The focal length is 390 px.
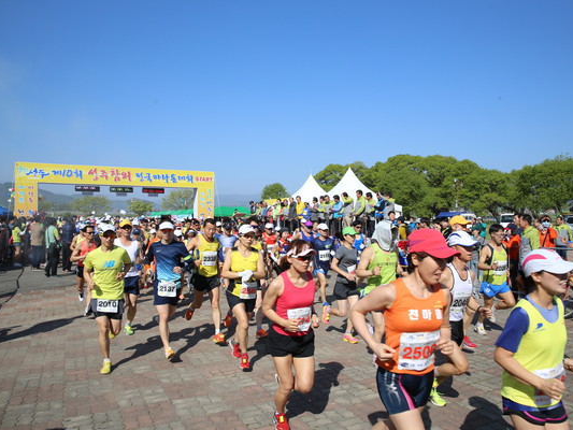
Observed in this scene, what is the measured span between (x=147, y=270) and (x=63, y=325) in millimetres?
3731

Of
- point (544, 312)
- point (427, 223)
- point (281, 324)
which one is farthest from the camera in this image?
point (427, 223)

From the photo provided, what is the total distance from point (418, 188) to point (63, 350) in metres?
60.4

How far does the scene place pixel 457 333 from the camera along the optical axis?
5.15 m

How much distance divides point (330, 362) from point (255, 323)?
9.98ft

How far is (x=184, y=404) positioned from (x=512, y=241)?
31.2 ft

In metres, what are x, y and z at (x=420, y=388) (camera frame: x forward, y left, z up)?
(2.90, -1.00, -1.29)

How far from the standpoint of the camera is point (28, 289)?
532 inches

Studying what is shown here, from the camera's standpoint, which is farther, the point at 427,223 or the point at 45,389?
the point at 427,223

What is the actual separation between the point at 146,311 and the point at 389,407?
28.0ft

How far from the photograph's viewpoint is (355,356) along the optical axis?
6451mm

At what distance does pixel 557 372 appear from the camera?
2.67m

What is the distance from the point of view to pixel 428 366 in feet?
9.64

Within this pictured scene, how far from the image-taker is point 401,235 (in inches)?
630

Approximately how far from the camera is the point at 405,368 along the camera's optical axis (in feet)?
9.35

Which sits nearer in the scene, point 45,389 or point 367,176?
point 45,389

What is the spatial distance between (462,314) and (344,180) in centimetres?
2866

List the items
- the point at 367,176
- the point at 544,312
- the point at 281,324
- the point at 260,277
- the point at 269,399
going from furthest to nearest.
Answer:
the point at 367,176 > the point at 260,277 > the point at 269,399 > the point at 281,324 > the point at 544,312

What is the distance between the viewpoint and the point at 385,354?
2.71 m

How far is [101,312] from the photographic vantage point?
19.4 ft

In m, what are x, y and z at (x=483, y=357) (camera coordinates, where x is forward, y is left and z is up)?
(6.23, -3.17, -2.29)

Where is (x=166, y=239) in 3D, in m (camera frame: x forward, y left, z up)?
(6.87, 2.08, -0.42)

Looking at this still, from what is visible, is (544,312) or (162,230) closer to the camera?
(544,312)
